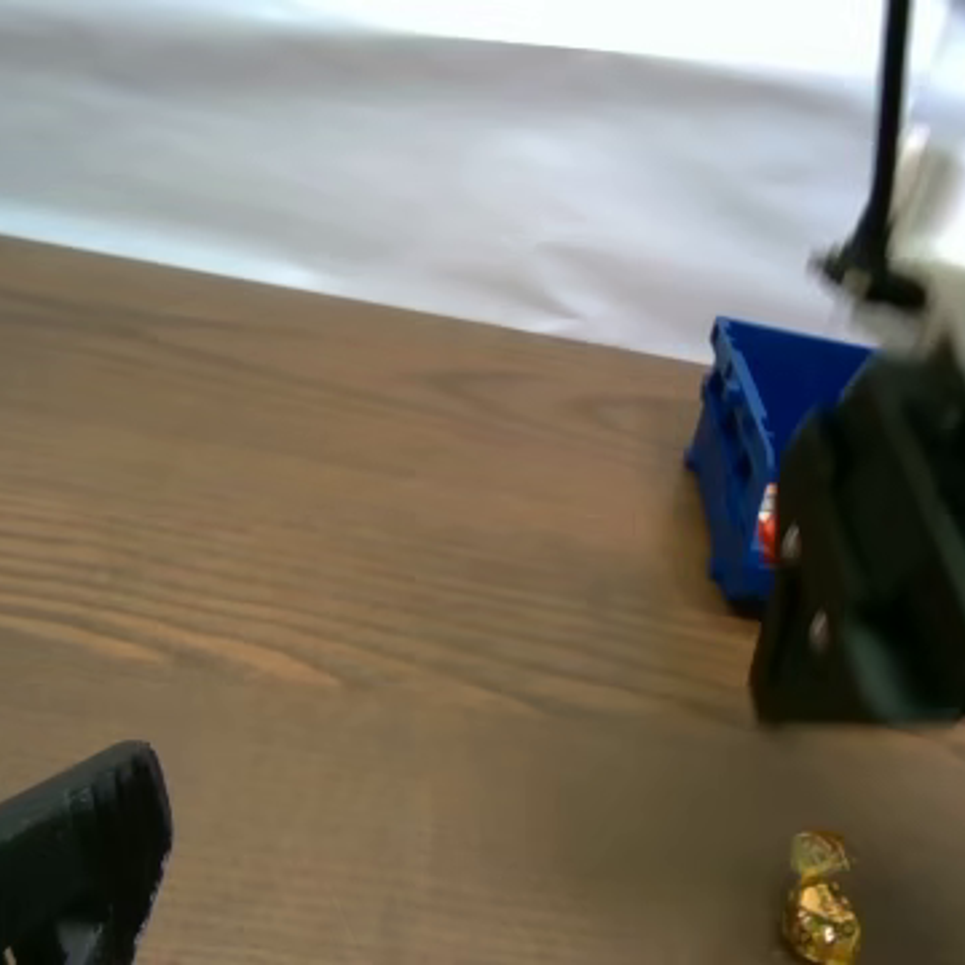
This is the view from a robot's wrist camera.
In the image from the wrist camera, what shift lines the gripper up on the gold candy at <818, 899>?
Right by 6.9 cm and down by 15.5 cm

What depth does the camera see the gold candy at <818, 899> at?
26.3 cm

